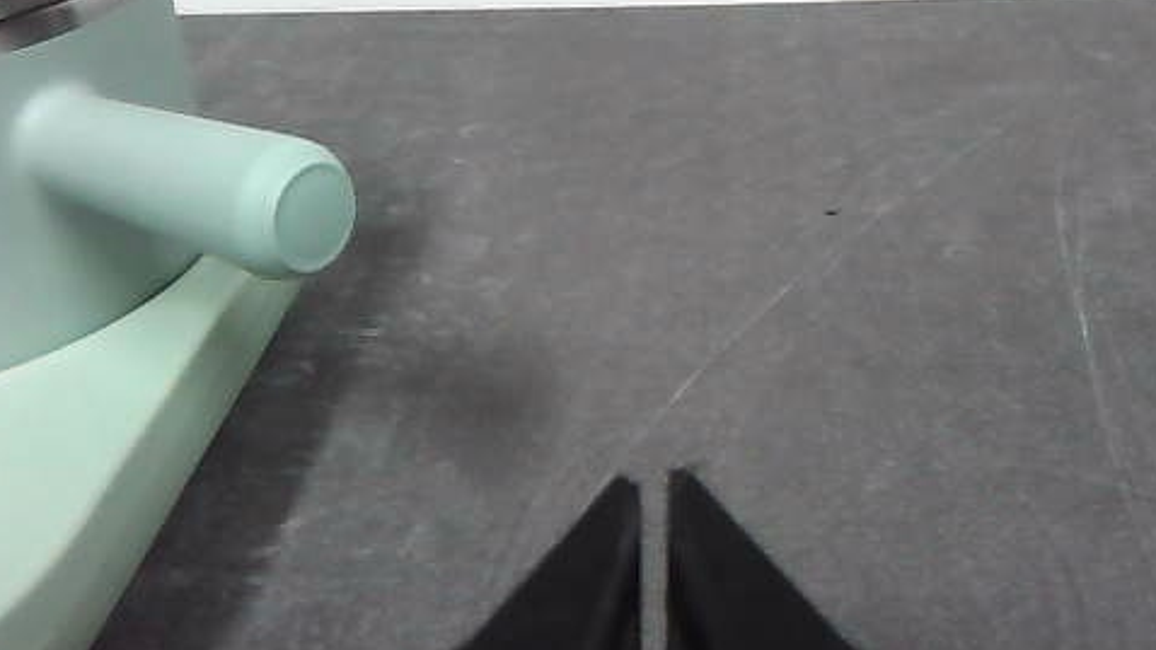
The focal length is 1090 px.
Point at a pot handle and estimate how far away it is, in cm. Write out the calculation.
Pixel: (259, 199)
Edges: (165, 233), (203, 118)
Size in the image = √((203 - 165)² + (233 - 118)²) = 121 px
Physical size ≈ 2.8 cm
Distance = focal length · physical size / size in the image = 1090 · 2.8 / 121 = 25.2 cm
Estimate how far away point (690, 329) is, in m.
0.39
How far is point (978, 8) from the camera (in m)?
0.70
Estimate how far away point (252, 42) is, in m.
0.68
